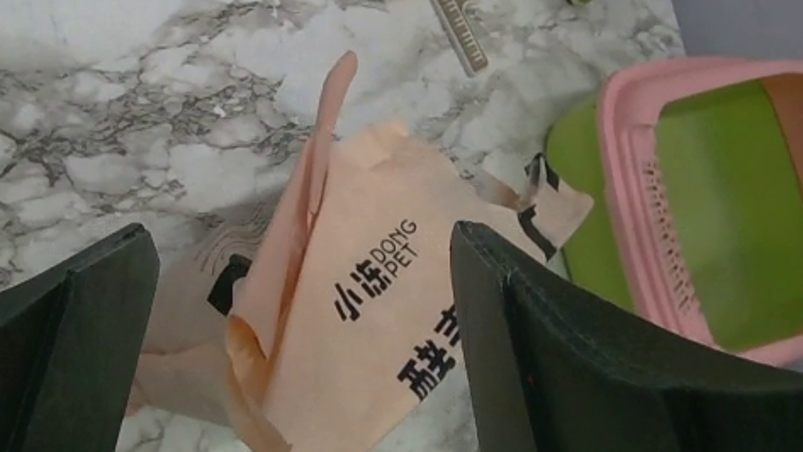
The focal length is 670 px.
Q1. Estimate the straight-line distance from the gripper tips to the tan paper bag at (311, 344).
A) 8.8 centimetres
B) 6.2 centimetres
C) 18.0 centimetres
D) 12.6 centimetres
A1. B)

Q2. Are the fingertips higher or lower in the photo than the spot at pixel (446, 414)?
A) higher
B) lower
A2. A)

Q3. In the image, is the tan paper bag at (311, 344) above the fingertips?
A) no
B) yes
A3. A)

